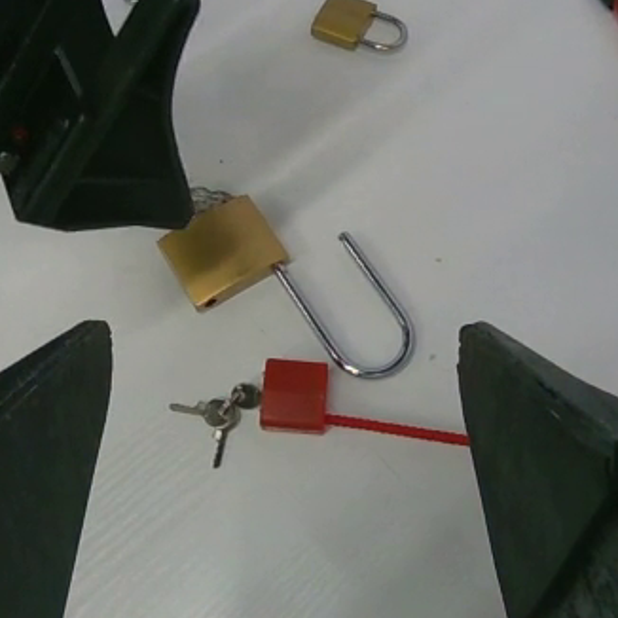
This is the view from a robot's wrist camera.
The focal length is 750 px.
Input: Is the red plastic block's width under 2 cm?
Output: nope
Input: Is the small brass padlock at pixel [228, 249]'s width under 2.3 cm?
Output: nope
Input: How far from the camera would you say the small brass padlock at pixel [228, 249] is?
Output: The photo places the small brass padlock at pixel [228, 249] at a depth of 39.4 cm.
Input: Please report the distance between the lens and the red plastic block.
Output: The z-distance from the camera to the red plastic block is 35.6 cm.
Input: Not the pixel distance, the real one: how far is the red plastic block at pixel [294, 383] from the small brass padlock at pixel [228, 249]?
Output: The distance from the red plastic block at pixel [294, 383] to the small brass padlock at pixel [228, 249] is 8.3 cm.
